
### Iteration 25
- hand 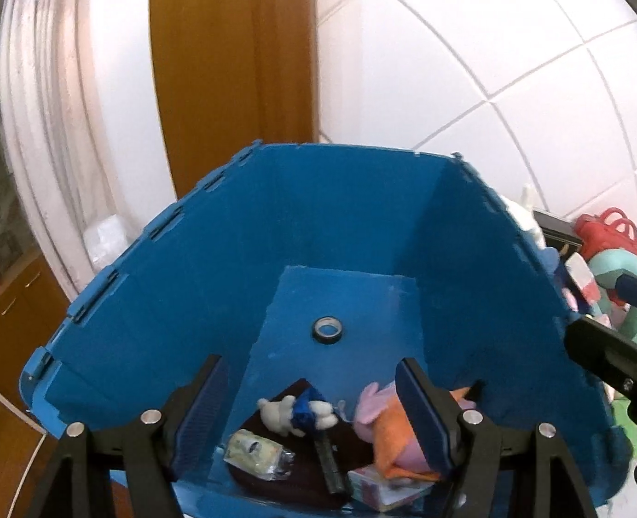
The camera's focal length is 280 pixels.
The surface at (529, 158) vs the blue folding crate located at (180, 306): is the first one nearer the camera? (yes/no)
No.

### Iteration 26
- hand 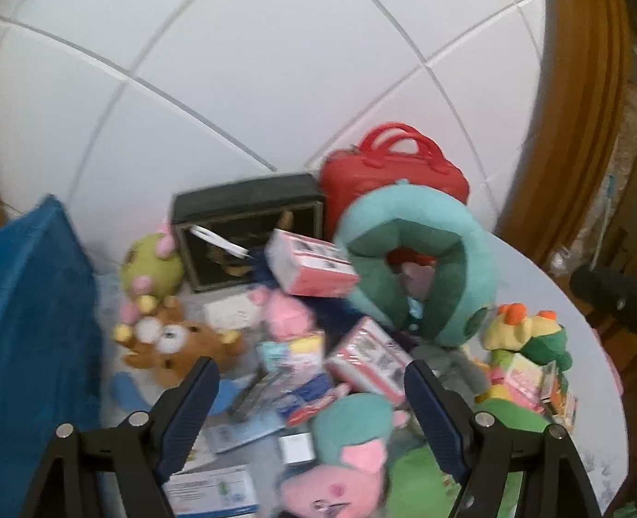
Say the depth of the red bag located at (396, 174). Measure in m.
Approx. 0.467 m.
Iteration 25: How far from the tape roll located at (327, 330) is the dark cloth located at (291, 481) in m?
Approx. 0.283 m.
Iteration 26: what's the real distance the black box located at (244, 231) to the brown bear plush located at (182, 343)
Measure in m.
Approx. 0.222 m.
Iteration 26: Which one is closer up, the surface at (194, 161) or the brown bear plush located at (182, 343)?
The brown bear plush located at (182, 343).
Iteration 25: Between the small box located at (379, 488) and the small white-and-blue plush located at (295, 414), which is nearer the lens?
The small box.
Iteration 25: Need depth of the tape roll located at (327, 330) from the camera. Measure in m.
Approx. 0.514 m.
